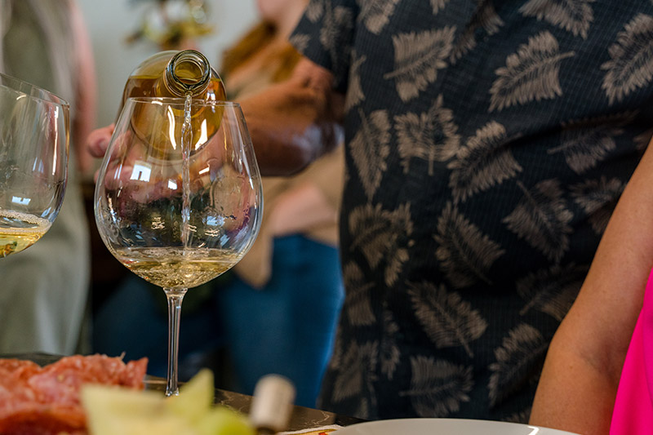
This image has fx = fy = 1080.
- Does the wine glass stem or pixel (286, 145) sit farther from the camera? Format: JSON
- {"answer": "pixel (286, 145)"}
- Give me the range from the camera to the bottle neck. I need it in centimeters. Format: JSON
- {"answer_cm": 63.5}
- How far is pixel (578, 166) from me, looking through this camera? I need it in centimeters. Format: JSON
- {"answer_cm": 80.6}
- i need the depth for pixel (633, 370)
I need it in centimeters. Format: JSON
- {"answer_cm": 63.3}
